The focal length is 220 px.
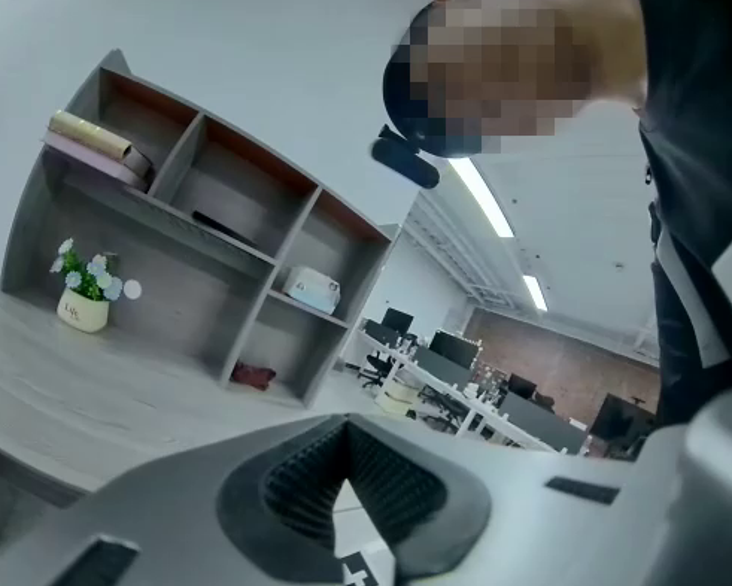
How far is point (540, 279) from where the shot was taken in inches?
117.07

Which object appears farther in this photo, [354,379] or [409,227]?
[409,227]

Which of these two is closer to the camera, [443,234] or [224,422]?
[224,422]

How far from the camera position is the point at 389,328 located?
9.659 ft

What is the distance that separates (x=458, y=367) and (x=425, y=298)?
6.335ft

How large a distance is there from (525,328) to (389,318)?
9.245 ft

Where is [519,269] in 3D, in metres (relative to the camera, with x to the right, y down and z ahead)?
(2.113, -0.350, 2.835)

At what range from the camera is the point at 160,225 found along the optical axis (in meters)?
0.351

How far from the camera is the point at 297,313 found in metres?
0.574

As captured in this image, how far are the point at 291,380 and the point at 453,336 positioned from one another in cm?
204.9

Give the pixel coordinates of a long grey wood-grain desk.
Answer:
(45, 376)

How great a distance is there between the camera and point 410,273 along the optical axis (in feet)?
11.732

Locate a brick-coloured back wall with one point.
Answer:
[565, 367]

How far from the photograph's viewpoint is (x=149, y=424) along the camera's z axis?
0.216 m

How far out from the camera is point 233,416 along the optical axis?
13.94 inches

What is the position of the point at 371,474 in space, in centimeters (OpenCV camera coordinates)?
(0.4, 7.7, 7.8)

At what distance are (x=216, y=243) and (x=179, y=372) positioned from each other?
0.943 feet

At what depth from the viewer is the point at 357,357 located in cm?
330.2

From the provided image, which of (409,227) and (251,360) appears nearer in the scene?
(251,360)
